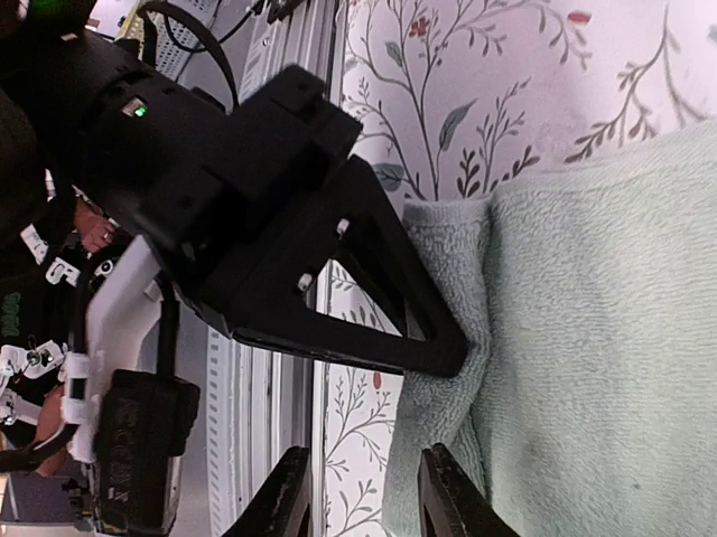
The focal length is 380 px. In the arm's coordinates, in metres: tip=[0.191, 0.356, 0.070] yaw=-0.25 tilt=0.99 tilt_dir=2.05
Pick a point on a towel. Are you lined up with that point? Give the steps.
Towel: at (576, 276)
Where the gripper would land if lowered vertically: (467, 427)
Error right in the image ≈ 0.046 m
Error up in the image ≈ 0.049 m
Image right, in the arm's axes = (cos(yaw), sin(yaw)) = (cos(-0.25), sin(-0.25)) = (0.969, -0.247)
Image up, in the arm's axes = (-sin(yaw), cos(yaw)) = (0.247, 0.969)
Move = error right · image right + error up · image up = 0.046 · (0.969, -0.247) + 0.049 · (0.247, 0.969) = (0.057, 0.036) m
Goal = tip + move = (0.191, 0.356) + (0.057, 0.036) = (0.248, 0.392) m
Length of the move = √(0.057² + 0.036²) = 0.067 m
Lined up (within 0.02 m)? 0.067 ≥ 0.02, so no
